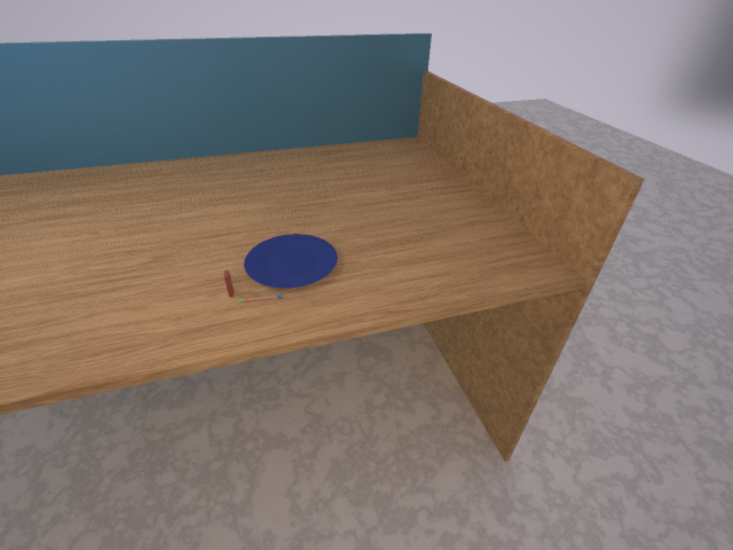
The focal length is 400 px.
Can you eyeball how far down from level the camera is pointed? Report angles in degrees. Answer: 38 degrees
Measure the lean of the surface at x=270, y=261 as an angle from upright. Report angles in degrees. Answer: 88 degrees
